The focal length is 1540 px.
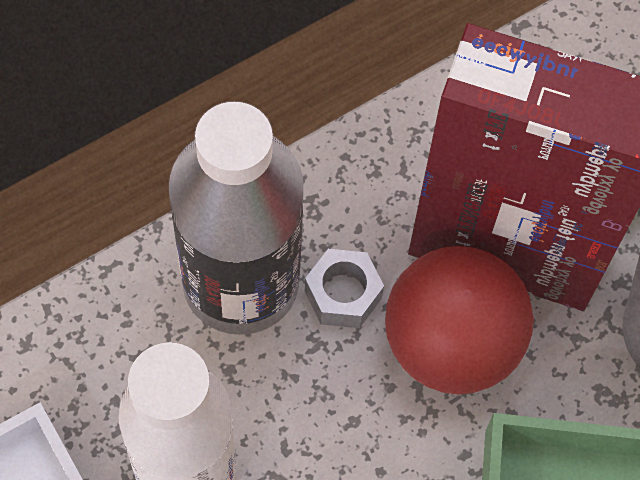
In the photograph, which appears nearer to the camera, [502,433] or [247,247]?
[247,247]

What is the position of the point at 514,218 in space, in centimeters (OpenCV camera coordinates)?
(8.5, -0.9, 67.2)

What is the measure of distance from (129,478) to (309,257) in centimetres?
13.6

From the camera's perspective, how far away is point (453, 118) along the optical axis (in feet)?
2.004

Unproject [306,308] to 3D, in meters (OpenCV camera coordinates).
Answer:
(-0.006, 0.033, 0.734)

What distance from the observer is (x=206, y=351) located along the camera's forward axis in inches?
28.49

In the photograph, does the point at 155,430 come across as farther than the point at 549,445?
No

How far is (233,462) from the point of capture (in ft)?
2.168

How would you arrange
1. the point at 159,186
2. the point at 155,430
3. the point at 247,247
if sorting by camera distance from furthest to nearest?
the point at 159,186 > the point at 247,247 > the point at 155,430

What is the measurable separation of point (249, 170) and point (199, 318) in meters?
0.150

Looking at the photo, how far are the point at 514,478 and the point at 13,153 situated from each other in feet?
2.555

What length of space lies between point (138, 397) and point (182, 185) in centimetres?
10.1

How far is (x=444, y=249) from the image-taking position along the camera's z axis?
2.267 feet

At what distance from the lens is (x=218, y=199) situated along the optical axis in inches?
24.24

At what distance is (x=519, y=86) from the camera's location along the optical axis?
0.600m

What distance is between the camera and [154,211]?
4.619 ft

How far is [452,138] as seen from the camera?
2.053ft
